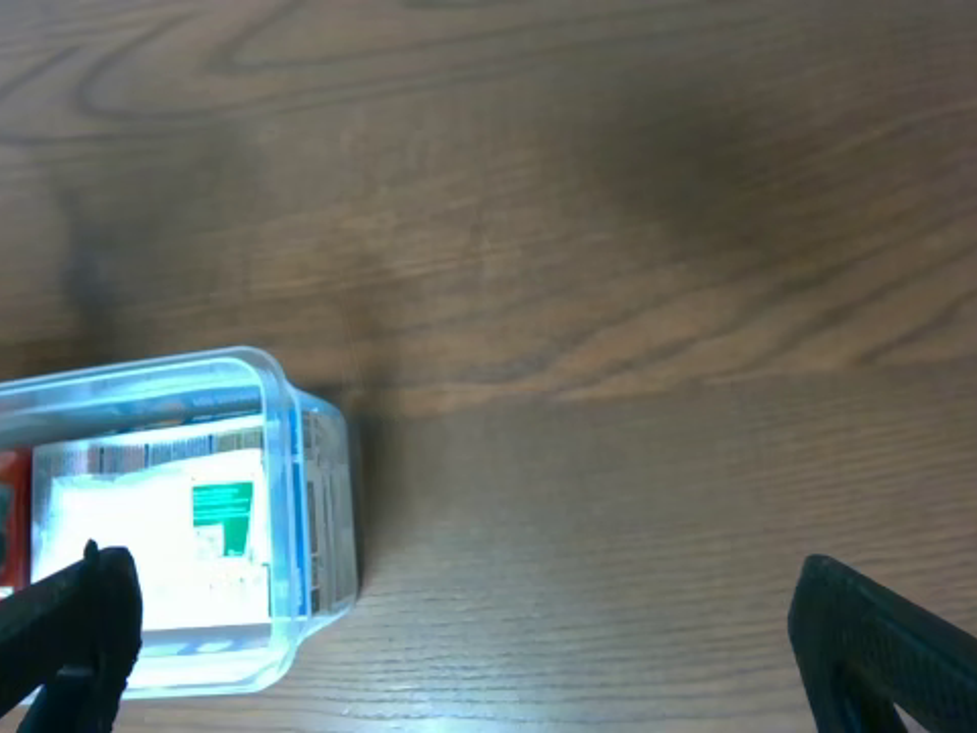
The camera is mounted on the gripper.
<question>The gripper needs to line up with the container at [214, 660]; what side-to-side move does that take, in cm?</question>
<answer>I'd say 10.9 cm to the left.</answer>
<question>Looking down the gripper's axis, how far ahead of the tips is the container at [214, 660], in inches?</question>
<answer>That'd be 5.3 in.</answer>
